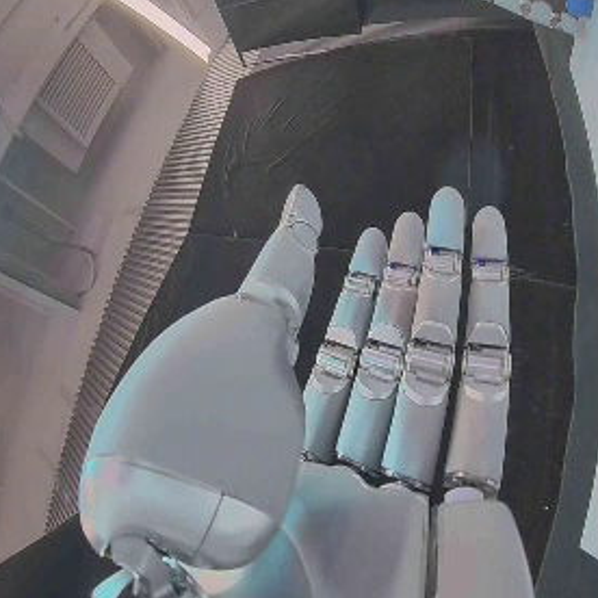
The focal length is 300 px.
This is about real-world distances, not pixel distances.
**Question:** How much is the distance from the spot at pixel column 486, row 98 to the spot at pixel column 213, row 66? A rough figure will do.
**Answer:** 166 cm.

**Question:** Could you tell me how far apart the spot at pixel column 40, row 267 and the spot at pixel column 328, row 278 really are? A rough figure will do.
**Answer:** 189 cm.

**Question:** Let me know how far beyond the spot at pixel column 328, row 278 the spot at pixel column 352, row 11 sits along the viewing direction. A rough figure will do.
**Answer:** 19 cm.

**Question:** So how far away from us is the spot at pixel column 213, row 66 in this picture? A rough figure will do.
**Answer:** 166 cm.

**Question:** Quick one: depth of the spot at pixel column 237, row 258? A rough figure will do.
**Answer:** 101 cm.

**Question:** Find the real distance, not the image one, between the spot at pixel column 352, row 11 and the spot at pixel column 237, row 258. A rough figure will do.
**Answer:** 97 cm.

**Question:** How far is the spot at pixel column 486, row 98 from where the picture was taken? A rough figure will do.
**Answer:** 75 cm.

